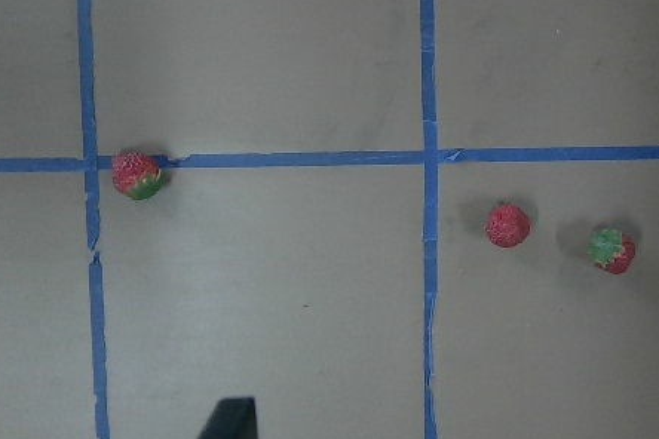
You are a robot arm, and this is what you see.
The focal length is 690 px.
<question>How much is the width of the strawberry seen at <138, 175> in inches? Format: JSON</question>
<answer>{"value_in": 1.2}</answer>
